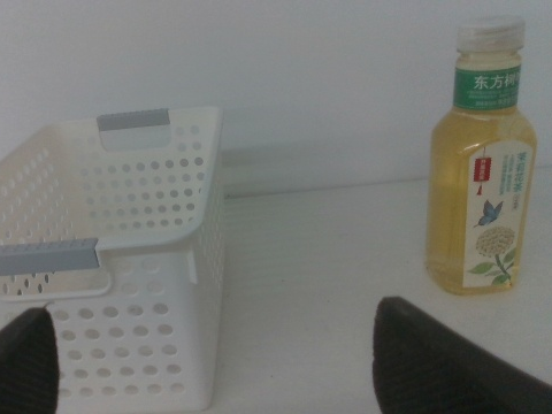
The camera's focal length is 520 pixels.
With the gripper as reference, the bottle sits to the right.
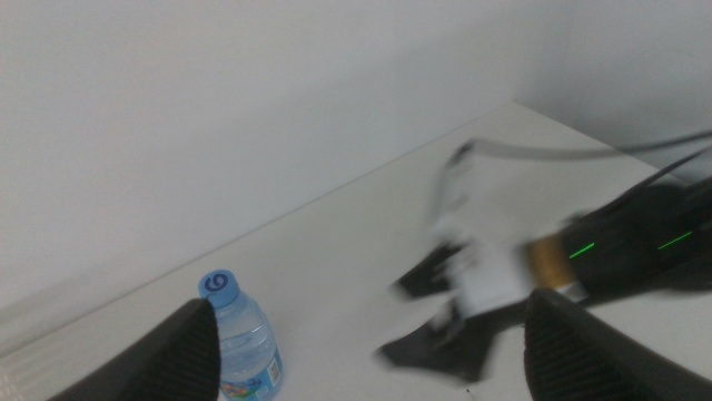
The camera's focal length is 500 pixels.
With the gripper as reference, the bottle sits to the left.
